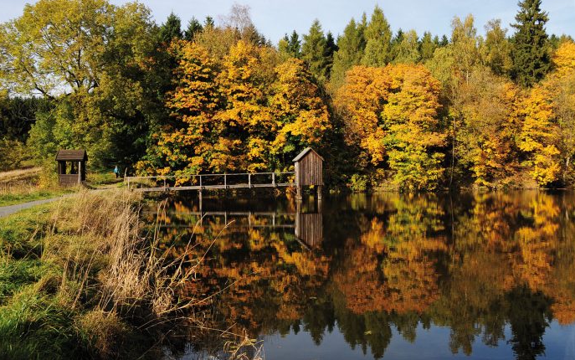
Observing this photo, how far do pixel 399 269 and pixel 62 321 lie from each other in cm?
878

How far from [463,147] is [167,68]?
2585 centimetres

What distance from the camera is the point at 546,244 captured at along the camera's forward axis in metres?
15.5

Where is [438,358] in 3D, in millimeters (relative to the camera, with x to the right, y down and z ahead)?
(2391, 2835, 7390)

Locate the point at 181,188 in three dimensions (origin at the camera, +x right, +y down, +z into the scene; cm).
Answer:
(-672, 56, 3014)

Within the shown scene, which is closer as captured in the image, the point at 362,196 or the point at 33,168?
the point at 362,196

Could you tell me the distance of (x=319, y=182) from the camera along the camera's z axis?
3171 centimetres

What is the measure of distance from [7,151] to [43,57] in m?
16.4

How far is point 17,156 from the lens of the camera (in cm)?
4556

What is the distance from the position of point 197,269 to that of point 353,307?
492 centimetres

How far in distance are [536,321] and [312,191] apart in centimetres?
3083

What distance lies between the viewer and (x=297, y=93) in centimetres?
3637

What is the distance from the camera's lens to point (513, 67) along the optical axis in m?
49.3

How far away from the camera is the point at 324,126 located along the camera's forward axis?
36.8 meters

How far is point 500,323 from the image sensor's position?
8.65 meters

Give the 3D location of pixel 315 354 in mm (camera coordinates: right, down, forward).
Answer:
(450, 2831, 7626)

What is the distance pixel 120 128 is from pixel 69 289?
29.2 m

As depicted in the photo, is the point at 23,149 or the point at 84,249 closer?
the point at 84,249

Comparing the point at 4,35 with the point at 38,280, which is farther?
the point at 4,35

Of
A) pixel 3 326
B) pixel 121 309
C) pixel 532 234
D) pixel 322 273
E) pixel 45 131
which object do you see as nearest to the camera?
pixel 3 326

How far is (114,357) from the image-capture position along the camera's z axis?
6.21m

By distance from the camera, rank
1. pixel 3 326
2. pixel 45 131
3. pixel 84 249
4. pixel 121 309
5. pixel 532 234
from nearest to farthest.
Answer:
pixel 3 326 < pixel 121 309 < pixel 84 249 < pixel 532 234 < pixel 45 131

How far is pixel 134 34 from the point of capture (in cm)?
3348
